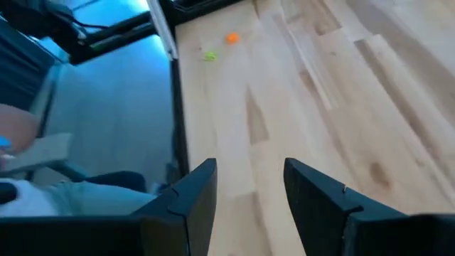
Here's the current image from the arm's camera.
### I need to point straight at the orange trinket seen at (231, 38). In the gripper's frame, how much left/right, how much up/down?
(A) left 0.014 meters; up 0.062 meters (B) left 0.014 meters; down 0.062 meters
A

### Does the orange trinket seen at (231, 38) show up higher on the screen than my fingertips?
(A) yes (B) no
A

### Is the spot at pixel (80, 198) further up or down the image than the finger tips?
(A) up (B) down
B

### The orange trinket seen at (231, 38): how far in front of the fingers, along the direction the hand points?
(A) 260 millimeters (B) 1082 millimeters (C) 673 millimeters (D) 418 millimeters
D

